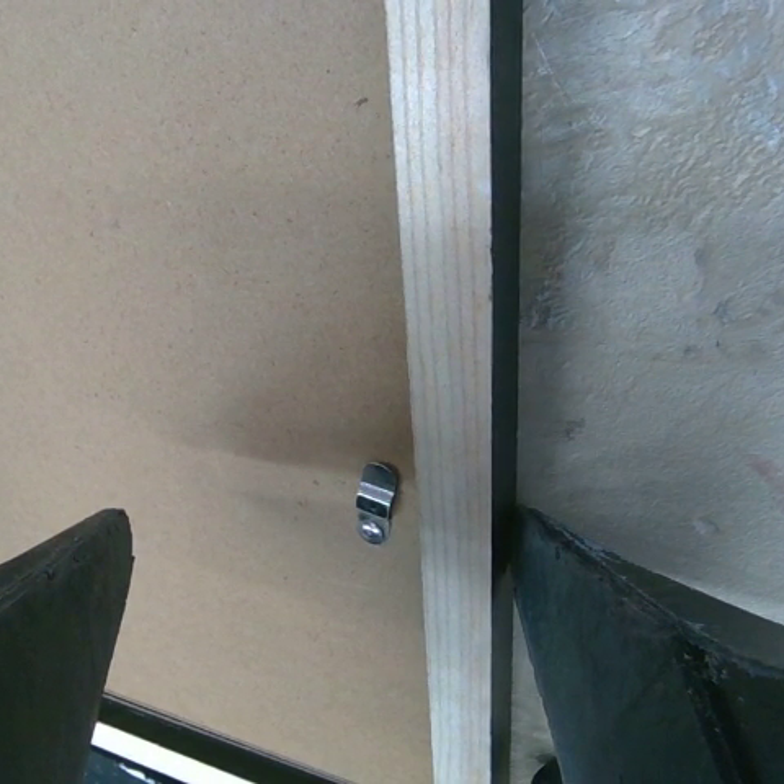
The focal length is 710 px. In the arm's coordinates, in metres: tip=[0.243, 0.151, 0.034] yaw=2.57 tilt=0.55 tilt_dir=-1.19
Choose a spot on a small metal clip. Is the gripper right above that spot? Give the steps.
Small metal clip: pixel (378, 482)
Going straight down, the gripper lands at: (345, 492)
Error right in the picture ≈ 0.008 m
Error up in the picture ≈ 0.006 m
Picture right, in the arm's axes = (cos(yaw), sin(yaw)) = (cos(2.57), sin(2.57)) = (-0.841, 0.541)
Picture up, in the arm's axes = (-sin(yaw), cos(yaw)) = (-0.541, -0.841)
Move = error right × picture right + error up × picture up = 0.008 × (-0.841, 0.541) + 0.006 × (-0.541, -0.841) = (-0.010, -0.001) m
Target = tip + move = (0.243, 0.151) + (-0.010, -0.001) = (0.233, 0.150) m
Length of the move = √((-0.010)² + (-0.001)²) = 0.010 m
Lined up (within 0.02 m)? 0.010 < 0.02, so yes
